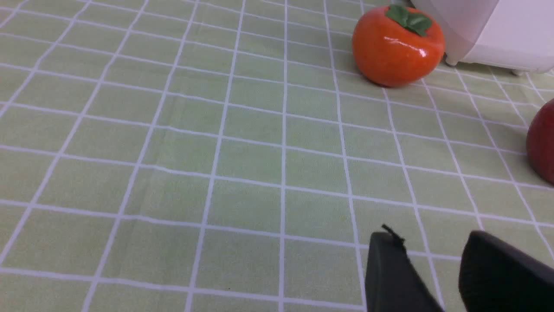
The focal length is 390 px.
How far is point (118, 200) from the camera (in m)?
0.23
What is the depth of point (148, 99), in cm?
30.0
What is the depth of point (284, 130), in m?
0.31
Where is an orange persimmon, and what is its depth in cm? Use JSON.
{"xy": [397, 46], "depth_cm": 33.9}
